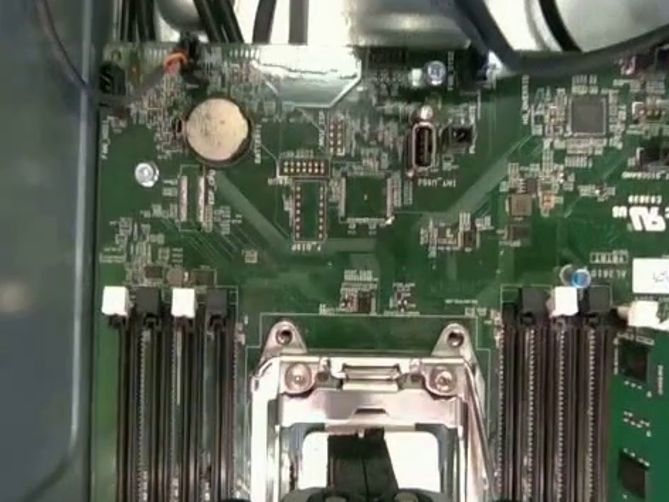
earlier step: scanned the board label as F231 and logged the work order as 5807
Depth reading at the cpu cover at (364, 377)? 7.1 in
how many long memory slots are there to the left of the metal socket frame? there are four memory slots on the left.
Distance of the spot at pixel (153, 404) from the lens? 7.1 in
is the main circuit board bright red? no, it's green
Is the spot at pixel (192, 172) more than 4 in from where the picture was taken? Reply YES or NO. YES
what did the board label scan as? the board label scanned as F231.
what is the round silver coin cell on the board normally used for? it keeps the clock and board settings powered when the computer is off.
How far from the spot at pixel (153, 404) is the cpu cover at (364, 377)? 2.7 in
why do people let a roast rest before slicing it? resting helps the meat hold on to its juices when it's cut.
